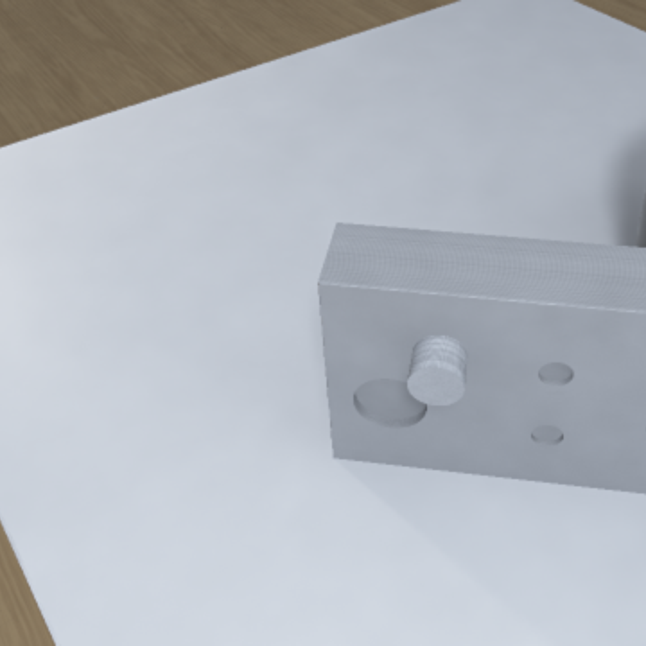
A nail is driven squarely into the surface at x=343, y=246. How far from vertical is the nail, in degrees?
0°
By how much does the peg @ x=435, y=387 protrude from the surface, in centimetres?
2 centimeters
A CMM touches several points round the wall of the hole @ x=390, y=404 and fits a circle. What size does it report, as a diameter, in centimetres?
4 centimeters
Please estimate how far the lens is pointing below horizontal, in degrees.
44°
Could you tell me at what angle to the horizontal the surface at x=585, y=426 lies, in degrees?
90°
